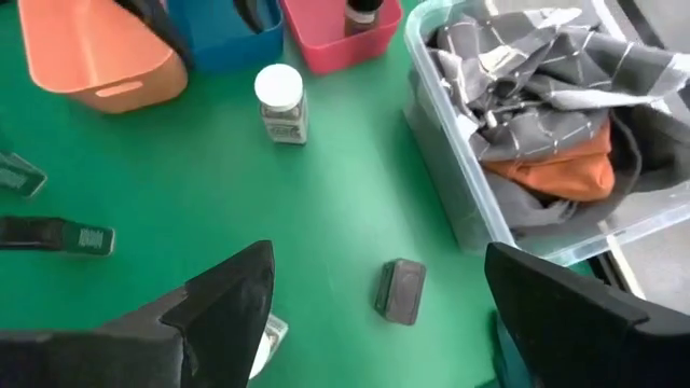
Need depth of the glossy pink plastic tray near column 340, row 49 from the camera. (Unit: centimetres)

42.0 centimetres

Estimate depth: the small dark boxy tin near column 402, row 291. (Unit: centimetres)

32.2 centimetres

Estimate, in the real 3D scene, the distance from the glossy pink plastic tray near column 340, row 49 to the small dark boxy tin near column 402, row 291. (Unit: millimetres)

289 millimetres

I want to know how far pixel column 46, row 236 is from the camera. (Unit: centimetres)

32.2 centimetres

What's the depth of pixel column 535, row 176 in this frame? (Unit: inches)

12.2 inches

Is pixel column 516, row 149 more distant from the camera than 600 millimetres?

no

